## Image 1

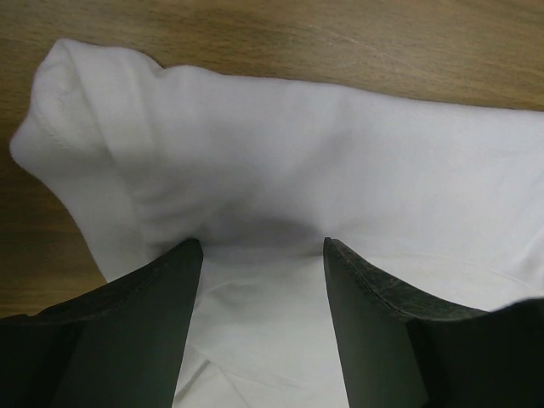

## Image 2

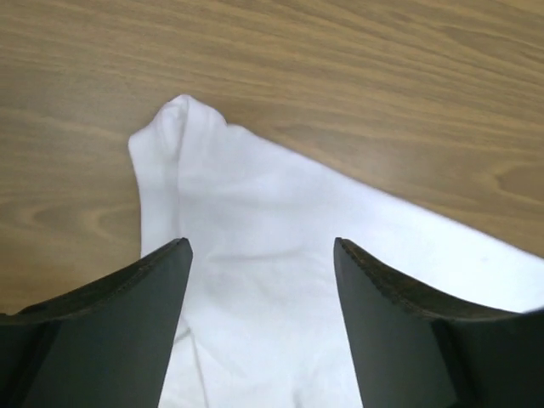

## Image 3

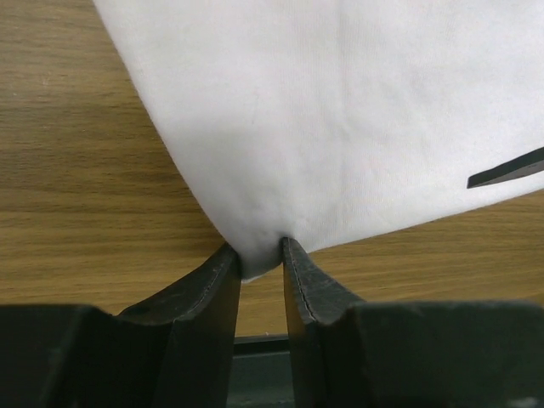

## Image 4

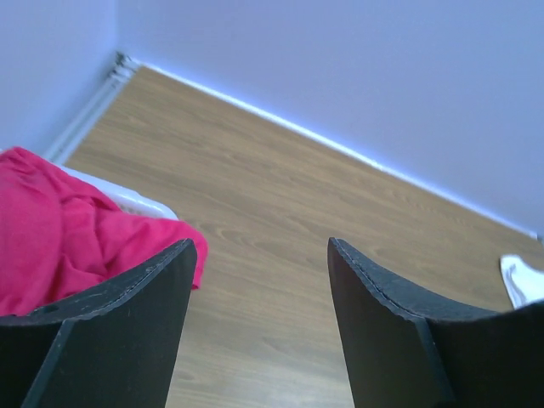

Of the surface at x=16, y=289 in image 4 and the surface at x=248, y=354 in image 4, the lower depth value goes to the surface at x=16, y=289 in image 4.
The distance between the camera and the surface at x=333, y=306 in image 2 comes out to 9.9 in.
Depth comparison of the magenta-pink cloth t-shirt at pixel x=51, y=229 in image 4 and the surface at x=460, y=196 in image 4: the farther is the surface at x=460, y=196 in image 4.
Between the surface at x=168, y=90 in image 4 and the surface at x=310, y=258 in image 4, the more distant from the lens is the surface at x=168, y=90 in image 4.
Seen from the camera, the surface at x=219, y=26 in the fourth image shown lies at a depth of 24.0 in.
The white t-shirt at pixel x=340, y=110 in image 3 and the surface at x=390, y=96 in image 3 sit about 0.7 in from each other.
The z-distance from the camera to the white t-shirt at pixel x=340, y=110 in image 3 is 4.3 in.
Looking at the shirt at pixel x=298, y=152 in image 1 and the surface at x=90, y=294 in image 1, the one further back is the shirt at pixel x=298, y=152 in image 1.
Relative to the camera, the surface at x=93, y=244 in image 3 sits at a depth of 5.4 in.
